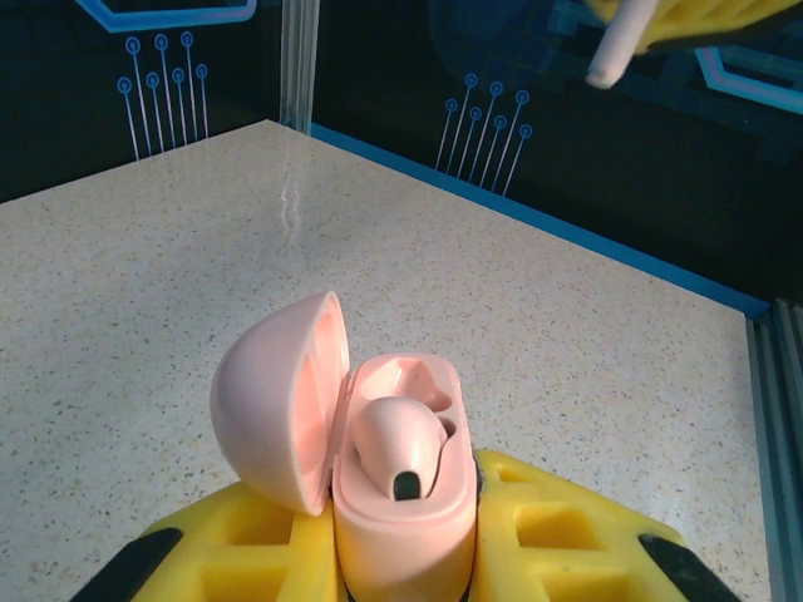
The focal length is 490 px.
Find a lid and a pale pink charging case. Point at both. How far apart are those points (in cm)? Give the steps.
Lid: pixel (282, 375), depth ≈ 6.3 cm
Pale pink charging case: pixel (289, 401), depth ≈ 5.9 cm
Gap across the image ≈ 0.3 cm
Depth gap = 6.3 − 5.9 = 0.4 cm
Straight-line distance = √(gap across the image² + depth gap²) = √(0.3² + 0.4²) = 0.5 cm
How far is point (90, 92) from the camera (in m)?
0.511
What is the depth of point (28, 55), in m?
0.449
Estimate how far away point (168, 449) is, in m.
0.307
